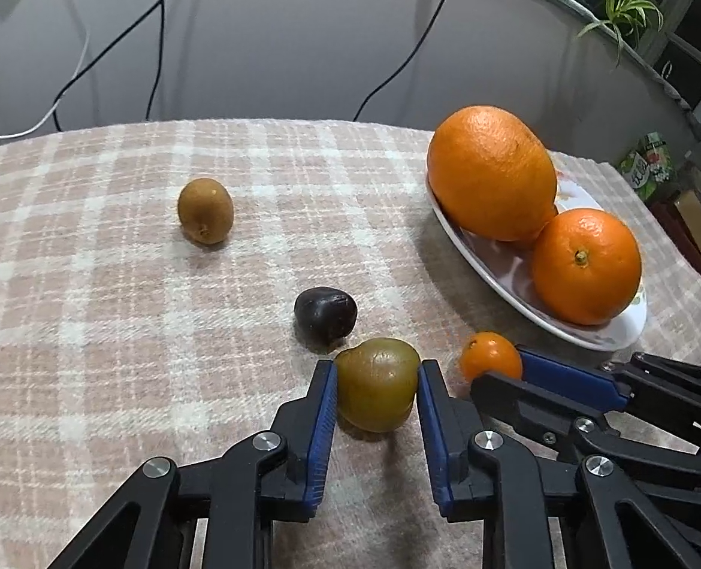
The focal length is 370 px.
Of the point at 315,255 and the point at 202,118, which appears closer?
the point at 315,255

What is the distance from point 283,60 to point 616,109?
652 millimetres

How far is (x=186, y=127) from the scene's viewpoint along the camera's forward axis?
210mm

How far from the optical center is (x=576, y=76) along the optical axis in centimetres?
45.7

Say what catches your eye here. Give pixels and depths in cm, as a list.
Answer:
- dark plum-like fruit [325,314]: 14.1 cm
- green-brown fruit [379,400]: 11.7 cm
- brown kiwi [205,209]: 15.0 cm

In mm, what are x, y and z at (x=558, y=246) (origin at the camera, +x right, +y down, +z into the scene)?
(100, -18, 156)

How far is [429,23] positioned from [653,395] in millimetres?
430

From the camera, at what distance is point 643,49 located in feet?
3.83

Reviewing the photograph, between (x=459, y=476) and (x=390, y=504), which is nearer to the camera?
(x=459, y=476)

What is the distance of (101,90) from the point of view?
289 mm

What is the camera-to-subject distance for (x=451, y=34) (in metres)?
0.37

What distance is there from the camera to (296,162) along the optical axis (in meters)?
0.22

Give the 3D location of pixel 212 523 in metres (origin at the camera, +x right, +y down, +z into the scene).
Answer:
(-0.026, 0.044, 0.054)

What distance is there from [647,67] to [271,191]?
2.506ft

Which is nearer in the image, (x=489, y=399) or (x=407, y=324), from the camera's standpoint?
(x=489, y=399)

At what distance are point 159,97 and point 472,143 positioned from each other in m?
0.35

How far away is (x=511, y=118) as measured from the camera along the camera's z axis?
157 mm

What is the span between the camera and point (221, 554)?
48 mm
